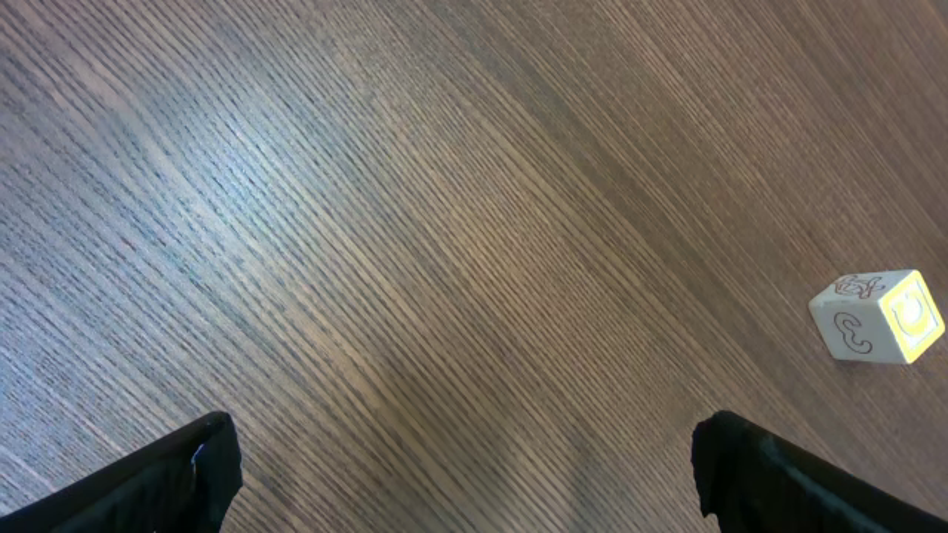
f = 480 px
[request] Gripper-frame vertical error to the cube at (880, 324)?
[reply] Down 3.5 centimetres.
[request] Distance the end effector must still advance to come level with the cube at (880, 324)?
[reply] 9.5 centimetres.
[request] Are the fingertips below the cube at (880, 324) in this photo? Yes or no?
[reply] Yes.
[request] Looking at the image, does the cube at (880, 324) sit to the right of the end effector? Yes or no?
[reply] Yes.
